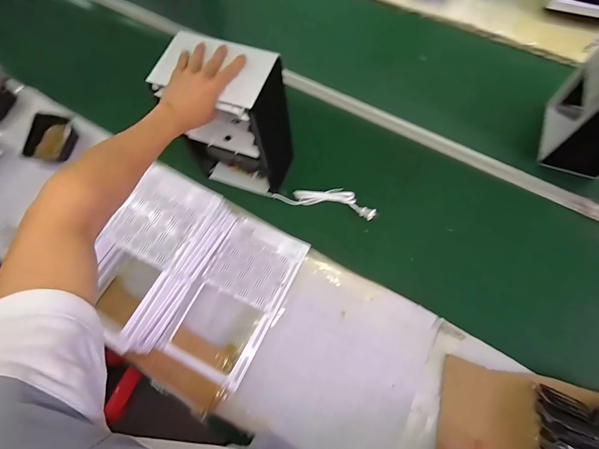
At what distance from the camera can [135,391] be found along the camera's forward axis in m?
1.341

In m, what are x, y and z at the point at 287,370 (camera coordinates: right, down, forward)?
(-0.025, 0.305, 0.688)

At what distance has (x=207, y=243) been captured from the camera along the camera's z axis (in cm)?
74.4

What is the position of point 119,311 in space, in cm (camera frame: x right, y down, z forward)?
(-41.6, 20.1, 76.1)

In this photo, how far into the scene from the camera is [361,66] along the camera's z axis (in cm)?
128.8

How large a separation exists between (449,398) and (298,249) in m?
0.442

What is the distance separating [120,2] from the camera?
4.413ft

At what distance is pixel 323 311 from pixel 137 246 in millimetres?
421

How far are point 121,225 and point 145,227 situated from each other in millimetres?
59

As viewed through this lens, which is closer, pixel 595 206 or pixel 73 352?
pixel 73 352

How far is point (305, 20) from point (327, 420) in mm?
1354

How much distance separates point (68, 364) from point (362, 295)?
1.956ft

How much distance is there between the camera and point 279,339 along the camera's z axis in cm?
71.6

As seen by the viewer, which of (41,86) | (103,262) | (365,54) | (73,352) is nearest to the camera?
(73,352)

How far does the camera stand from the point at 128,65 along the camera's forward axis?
1123 mm

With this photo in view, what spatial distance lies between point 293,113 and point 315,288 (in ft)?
1.389

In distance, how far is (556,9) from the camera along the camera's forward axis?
96.4 cm

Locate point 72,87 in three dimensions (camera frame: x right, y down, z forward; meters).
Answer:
(-0.722, -0.437, 1.044)

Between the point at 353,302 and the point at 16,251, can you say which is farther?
the point at 353,302

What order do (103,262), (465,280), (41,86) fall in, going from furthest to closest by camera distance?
(41,86) → (465,280) → (103,262)

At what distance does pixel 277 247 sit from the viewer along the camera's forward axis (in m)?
0.794

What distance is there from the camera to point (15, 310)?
0.251 m

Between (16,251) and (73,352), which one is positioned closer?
(73,352)
